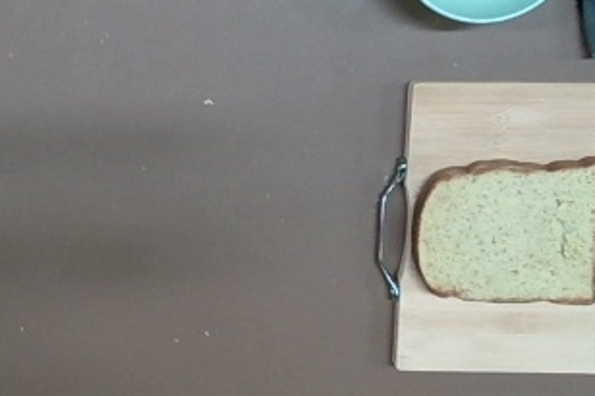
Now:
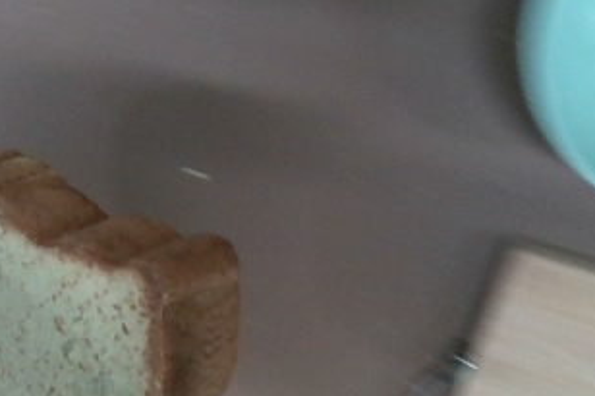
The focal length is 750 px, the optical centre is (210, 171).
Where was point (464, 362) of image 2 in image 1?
[404, 168]
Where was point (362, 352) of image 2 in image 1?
[342, 188]
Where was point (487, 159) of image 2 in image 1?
[381, 39]
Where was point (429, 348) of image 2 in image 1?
[381, 170]
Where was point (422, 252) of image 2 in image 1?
[360, 108]
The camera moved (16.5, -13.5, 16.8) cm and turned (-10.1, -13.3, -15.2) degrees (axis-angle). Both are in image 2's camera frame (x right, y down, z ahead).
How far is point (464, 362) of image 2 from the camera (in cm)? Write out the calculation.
In image 1: (404, 168)
Lens distortion: small
Without the rotation = (404, 168) rotated by (10.1, 13.3, 15.2) degrees = (619, 110)
Parallax in y = 110 − 362 = -252 px
Pixels from centre = 110 − 171 = -61 px
Depth = (focal length × move down − pixels from centre × move ahead) / parallax = (750 × (-13.5) − (-61) × 16.8) / (-252) = (-10125 − (-1024.8)) / (-252) = -9100.2 / (-252) = 36.1 cm
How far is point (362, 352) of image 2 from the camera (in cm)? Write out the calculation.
In image 1: (342, 188)
Lens distortion: small
Without the rotation = (342, 188) rotated by (10.1, 13.3, 15.2) degrees = (541, 114)
Parallax in y = 114 − 352 = -238 px
Pixels from centre = 114 − 171 = -57 px
Depth = (focal length × move down − pixels from centre × move ahead) / parallax = (750 × (-13.5) − (-57) × 16.8) / (-238) = (-10125 − (-957.6)) / (-238) = -9167.4 / (-238) = 38.5 cm
